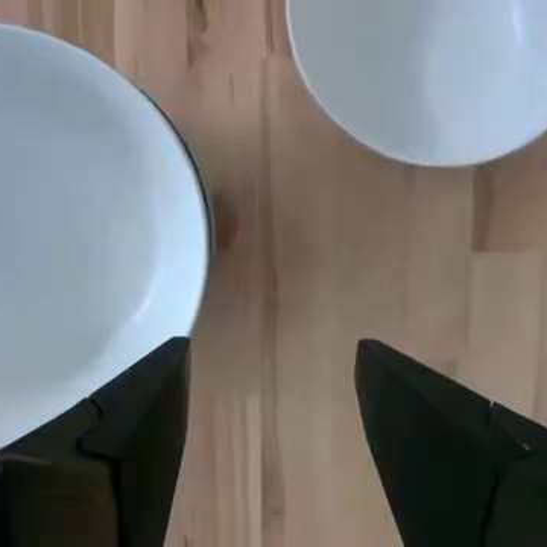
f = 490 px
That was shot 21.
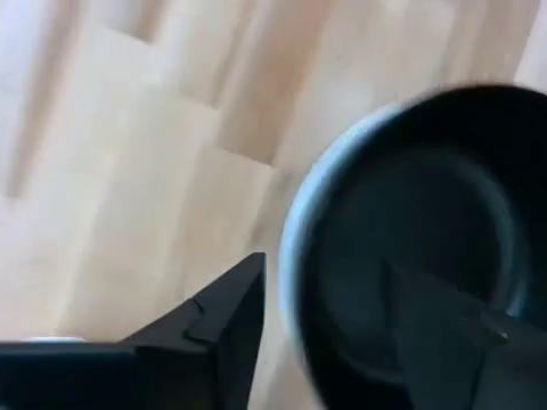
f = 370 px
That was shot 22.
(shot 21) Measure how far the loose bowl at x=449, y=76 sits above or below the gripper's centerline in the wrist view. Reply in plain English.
I'd say 6.8 cm up.
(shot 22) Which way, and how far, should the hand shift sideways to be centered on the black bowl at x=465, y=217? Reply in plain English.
It's 9.4 cm to the right.
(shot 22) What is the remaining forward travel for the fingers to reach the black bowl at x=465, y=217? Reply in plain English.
I'd say 11.6 cm.
